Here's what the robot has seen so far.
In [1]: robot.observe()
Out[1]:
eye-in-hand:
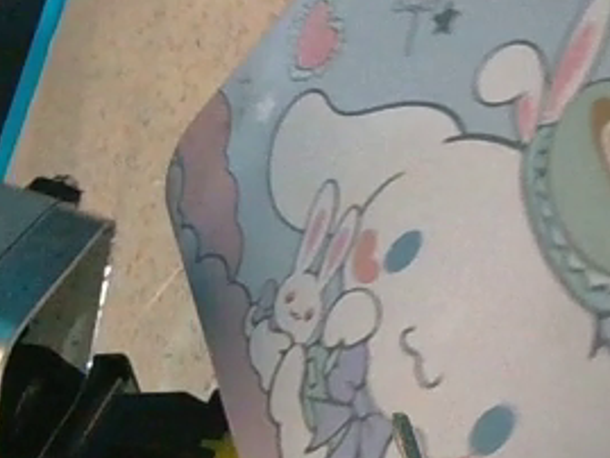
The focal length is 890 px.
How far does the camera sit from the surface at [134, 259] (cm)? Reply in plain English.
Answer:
Close to 43.2 cm.
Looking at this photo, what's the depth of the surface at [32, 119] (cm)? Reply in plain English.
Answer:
Approximately 61.3 cm.
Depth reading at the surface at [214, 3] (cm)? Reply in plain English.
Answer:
Depth: 42.7 cm.
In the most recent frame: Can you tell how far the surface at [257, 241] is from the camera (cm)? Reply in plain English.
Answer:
That's 17.7 cm.
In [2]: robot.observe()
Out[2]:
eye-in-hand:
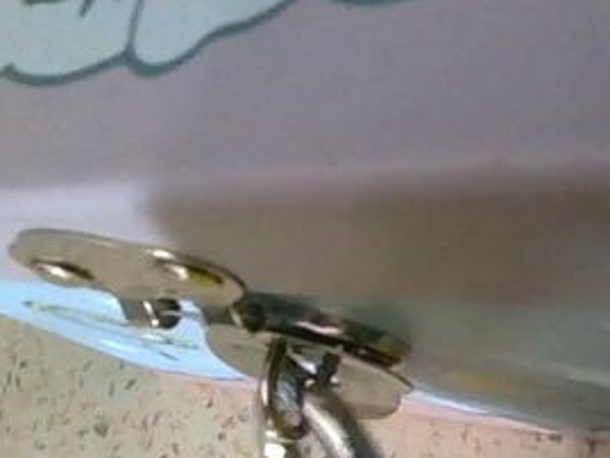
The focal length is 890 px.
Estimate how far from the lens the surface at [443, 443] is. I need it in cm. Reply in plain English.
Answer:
It's roughly 12.1 cm from the lens.
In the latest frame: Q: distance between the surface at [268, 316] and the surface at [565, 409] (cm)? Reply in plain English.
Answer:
About 3.5 cm apart.
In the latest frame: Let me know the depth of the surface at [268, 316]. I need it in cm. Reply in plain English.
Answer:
7.5 cm.
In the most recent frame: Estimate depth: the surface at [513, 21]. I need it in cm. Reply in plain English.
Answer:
Close to 4.0 cm.
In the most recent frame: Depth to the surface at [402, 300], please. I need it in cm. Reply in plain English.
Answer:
I'd estimate 6.1 cm.
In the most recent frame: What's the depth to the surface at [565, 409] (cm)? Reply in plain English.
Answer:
Its depth is about 8.9 cm.
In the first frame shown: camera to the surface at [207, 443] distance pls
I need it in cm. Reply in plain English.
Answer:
Its depth is about 18.8 cm.
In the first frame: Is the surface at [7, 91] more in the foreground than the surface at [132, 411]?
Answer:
No.
